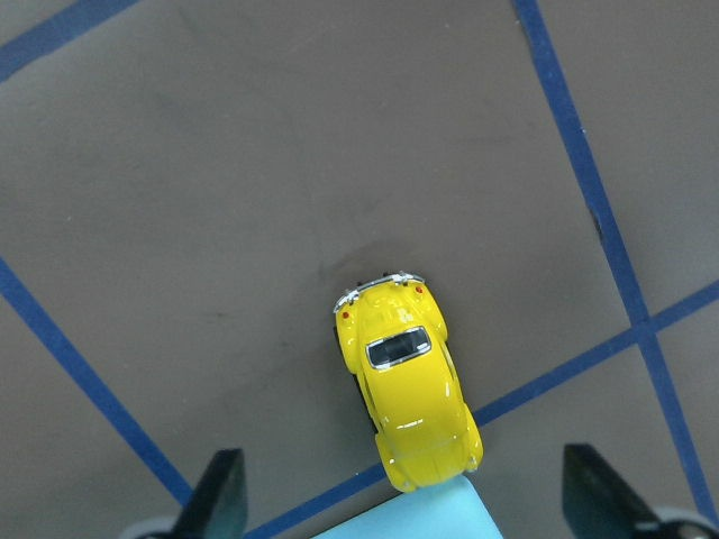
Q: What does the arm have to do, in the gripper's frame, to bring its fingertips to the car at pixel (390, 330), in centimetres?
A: Approximately 0.0 cm left, 2.7 cm up and 5.3 cm forward.
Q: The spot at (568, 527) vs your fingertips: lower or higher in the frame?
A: In the frame, the spot at (568, 527) appears lower than the fingertips.
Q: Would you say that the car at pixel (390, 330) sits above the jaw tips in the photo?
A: Yes.
